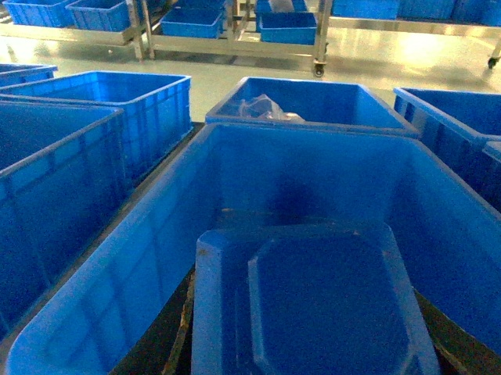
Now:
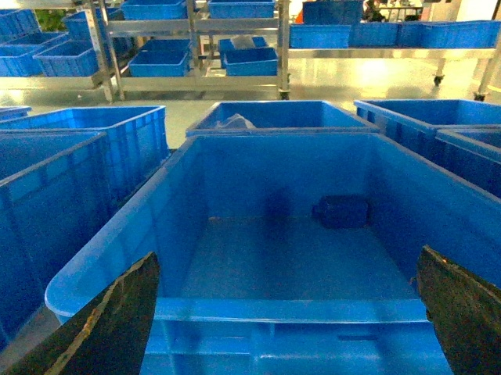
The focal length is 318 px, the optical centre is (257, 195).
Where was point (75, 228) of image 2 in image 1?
[84, 212]
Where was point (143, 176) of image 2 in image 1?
[162, 152]
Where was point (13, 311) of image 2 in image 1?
[14, 300]
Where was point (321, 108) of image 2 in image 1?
[356, 94]
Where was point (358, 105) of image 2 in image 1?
[398, 94]
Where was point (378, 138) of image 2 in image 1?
[415, 147]
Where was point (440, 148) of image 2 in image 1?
[485, 164]
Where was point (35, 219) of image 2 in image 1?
[41, 207]
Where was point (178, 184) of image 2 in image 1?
[189, 184]
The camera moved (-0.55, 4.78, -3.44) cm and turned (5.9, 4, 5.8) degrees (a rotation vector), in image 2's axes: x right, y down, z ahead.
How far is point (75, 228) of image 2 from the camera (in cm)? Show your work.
Same point in image 1: (84, 212)
Lens distortion: small
With the camera's turn undone = (84, 212) rotated by (-5.9, -4, -5.8) degrees = (56, 266)
Shift in y = 266 − 228 = 38 px
Pixels from centre = 266 − 195 = 71 px
Depth = (focal length × move down − pixels from centre × move ahead) ÷ shift = (318 × 4.78 − 71 × (-3.44)) ÷ 38 = (1520.04 − (-244.24)) ÷ 38 = 1764.28 ÷ 38 = 46.4 cm
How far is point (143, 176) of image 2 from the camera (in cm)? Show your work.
Same point in image 1: (162, 152)
Lens distortion: small
With the camera's turn undone = (162, 152) rotated by (-5.9, -4, -5.8) degrees = (136, 195)
Shift in y = 195 − 176 = 19 px
Pixels from centre = 195 − 195 = 0 px
Depth = (focal length × move down − pixels from centre × move ahead) ÷ shift = (318 × 4.78 − 0 × (-3.44)) ÷ 19 = (1520.04 − 0) ÷ 19 = 1520.04 ÷ 19 = 80.0 cm
